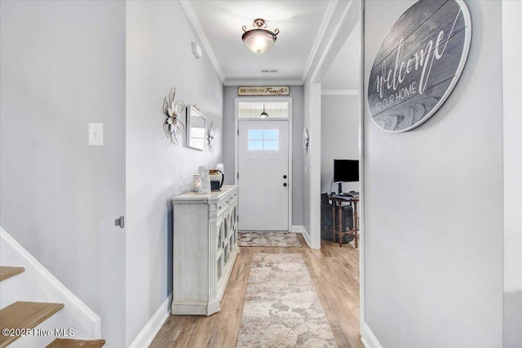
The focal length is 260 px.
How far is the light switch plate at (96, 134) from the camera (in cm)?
143.7
